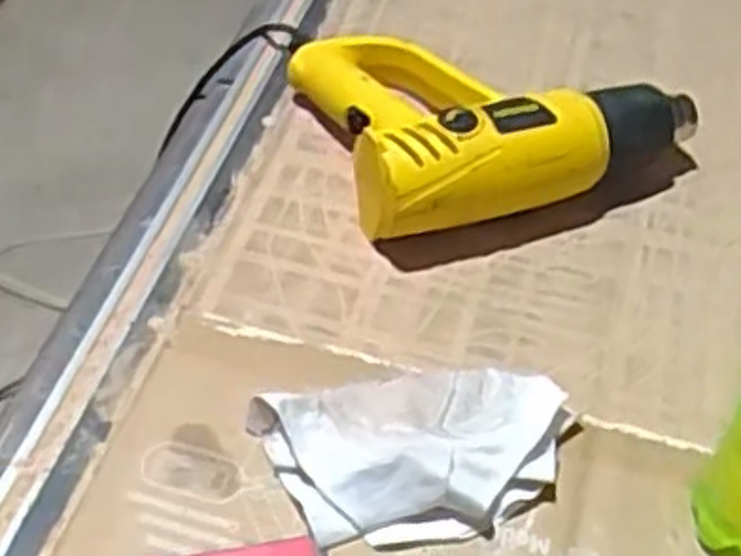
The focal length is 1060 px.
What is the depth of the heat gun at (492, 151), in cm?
76.1
